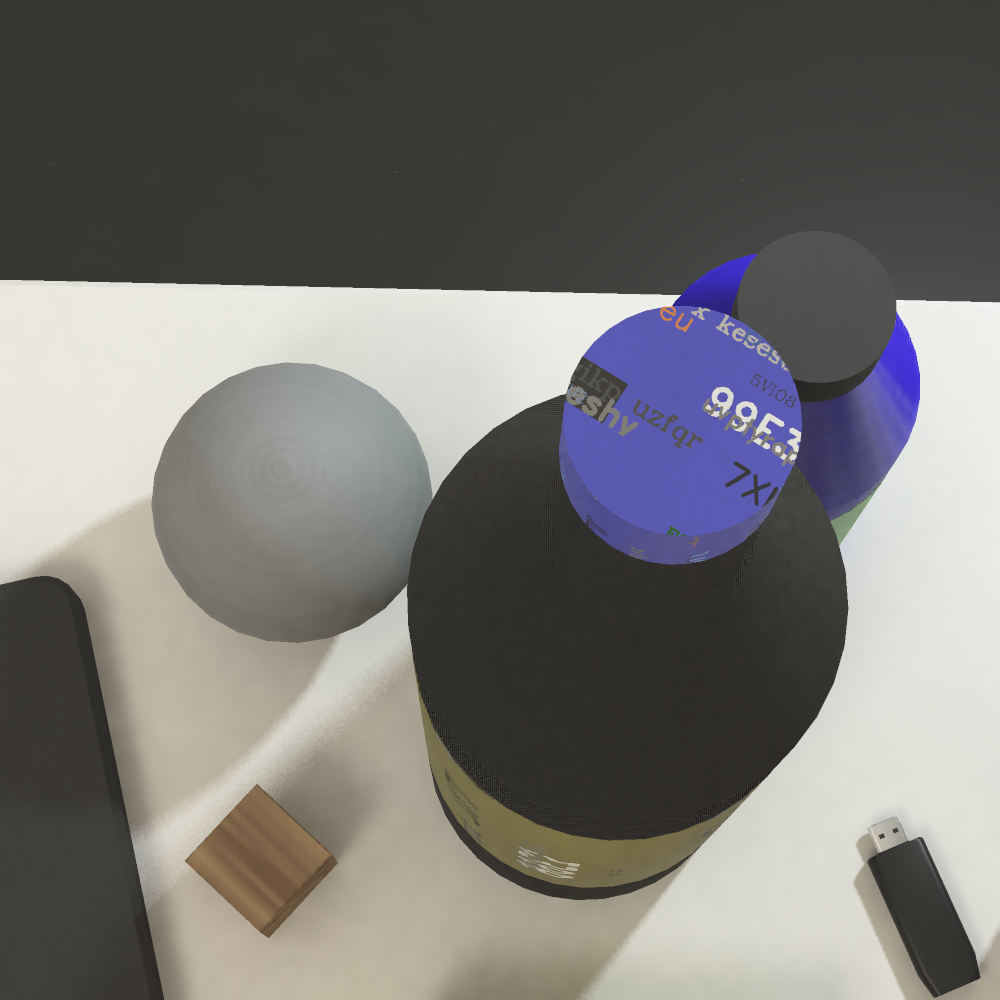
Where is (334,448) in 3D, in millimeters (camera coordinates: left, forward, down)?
(38, 545, -12)

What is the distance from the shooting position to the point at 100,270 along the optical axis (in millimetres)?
1309

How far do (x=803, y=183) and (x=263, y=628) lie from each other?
2.698ft

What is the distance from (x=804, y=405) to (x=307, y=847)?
0.174 m

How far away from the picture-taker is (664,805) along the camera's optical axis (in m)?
0.402

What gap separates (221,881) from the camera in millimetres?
562

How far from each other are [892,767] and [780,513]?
0.227 metres

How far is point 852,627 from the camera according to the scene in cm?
60.2

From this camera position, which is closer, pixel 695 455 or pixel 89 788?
pixel 695 455

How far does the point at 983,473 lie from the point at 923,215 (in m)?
0.732

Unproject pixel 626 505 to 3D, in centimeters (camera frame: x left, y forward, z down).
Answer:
(-1.6, 29.9, 0.1)

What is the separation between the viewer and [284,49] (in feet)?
4.397

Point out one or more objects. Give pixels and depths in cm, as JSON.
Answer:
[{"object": "ball", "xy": [291, 502], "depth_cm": 54.1}, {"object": "plug", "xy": [921, 909], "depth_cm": 58.0}]

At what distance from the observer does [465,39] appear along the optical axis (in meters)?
1.342

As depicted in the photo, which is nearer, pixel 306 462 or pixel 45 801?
pixel 306 462

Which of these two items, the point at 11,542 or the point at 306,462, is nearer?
the point at 306,462

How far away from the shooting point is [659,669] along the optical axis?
0.368 metres

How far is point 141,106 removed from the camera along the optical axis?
1331 mm
